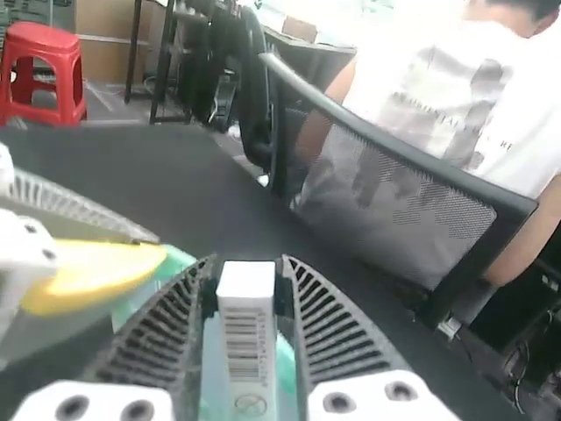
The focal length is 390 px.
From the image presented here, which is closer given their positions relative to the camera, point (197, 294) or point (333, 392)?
point (333, 392)

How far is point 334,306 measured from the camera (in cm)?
10.6

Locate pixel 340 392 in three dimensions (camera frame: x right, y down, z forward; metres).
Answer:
(0.010, 0.035, 0.077)

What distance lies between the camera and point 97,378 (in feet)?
0.271

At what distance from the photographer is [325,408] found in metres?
0.074

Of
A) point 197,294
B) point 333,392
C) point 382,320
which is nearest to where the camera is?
point 333,392

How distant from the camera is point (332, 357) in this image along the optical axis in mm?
90

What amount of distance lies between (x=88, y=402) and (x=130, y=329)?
0.080 feet

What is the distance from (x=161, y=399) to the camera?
2.85 inches

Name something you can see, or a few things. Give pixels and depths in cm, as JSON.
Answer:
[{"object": "white eraser", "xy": [245, 328], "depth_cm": 12.4}]

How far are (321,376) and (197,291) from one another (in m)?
0.045

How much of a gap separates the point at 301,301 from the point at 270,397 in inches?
1.86

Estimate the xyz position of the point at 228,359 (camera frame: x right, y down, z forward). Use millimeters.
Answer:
(-20, 49, 130)

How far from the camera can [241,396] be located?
5.35 inches

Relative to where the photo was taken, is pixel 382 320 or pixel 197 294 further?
pixel 382 320

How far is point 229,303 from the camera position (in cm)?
11.9

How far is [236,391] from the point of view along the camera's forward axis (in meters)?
0.135
